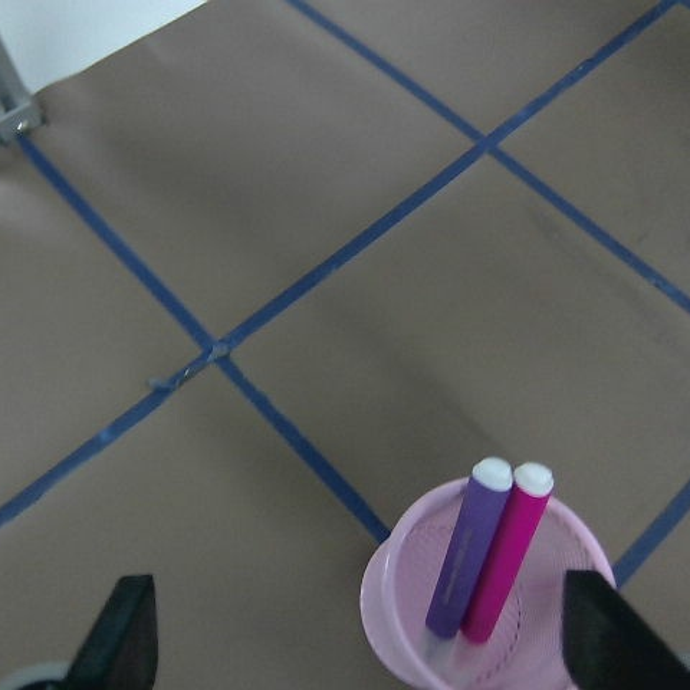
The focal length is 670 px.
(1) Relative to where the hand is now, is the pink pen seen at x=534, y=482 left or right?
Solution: right
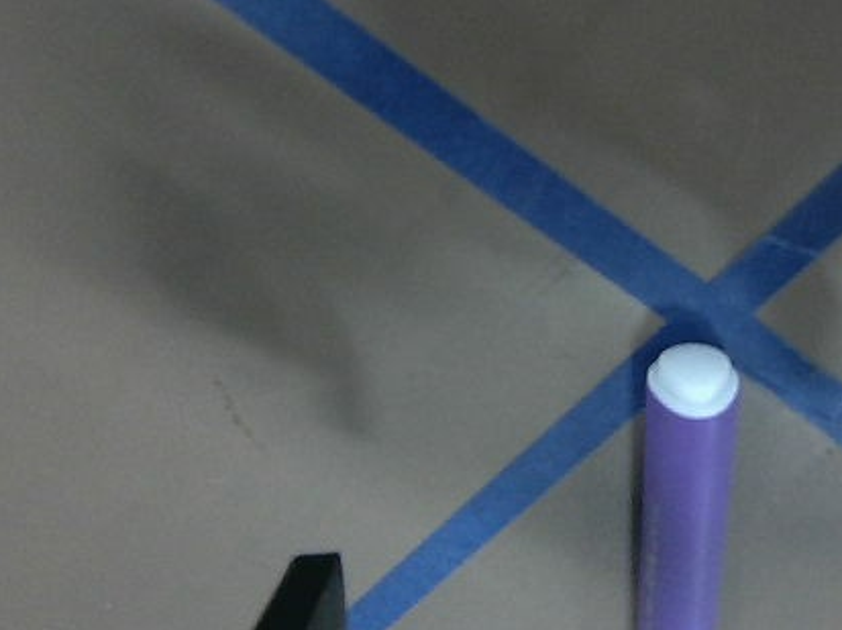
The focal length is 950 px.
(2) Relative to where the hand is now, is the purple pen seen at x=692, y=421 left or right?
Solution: right
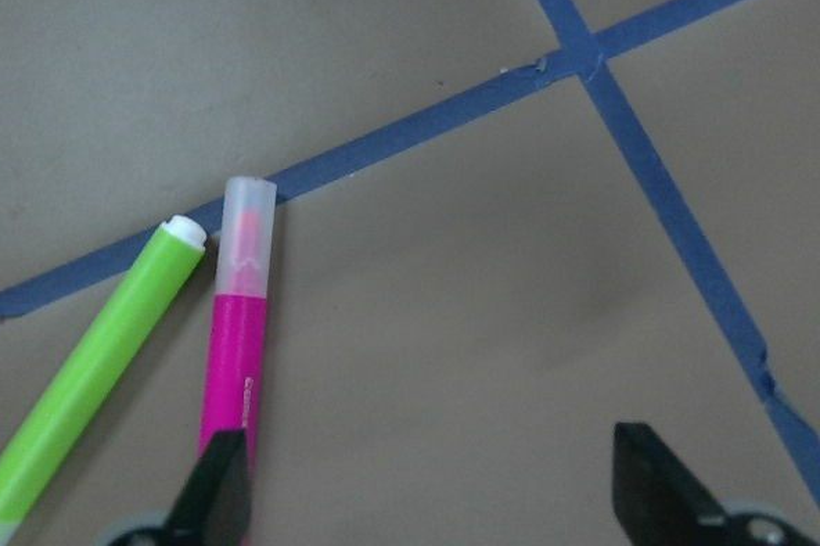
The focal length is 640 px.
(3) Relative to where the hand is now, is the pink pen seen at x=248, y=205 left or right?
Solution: left
